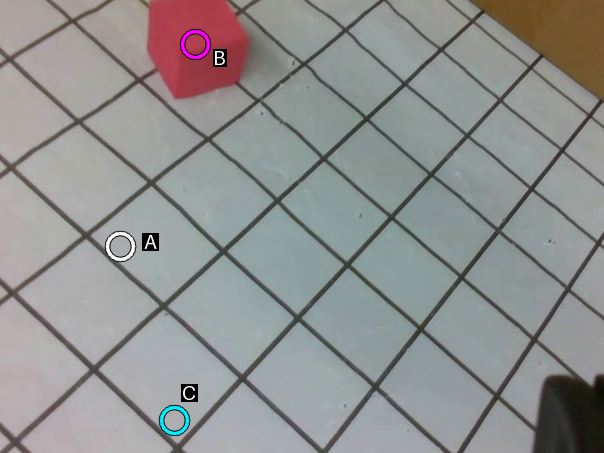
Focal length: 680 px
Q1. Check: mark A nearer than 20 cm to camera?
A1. no

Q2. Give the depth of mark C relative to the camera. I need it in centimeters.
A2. roughly 27.8 cm

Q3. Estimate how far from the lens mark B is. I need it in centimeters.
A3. roughly 31.9 cm

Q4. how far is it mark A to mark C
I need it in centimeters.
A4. roughly 8.1 cm

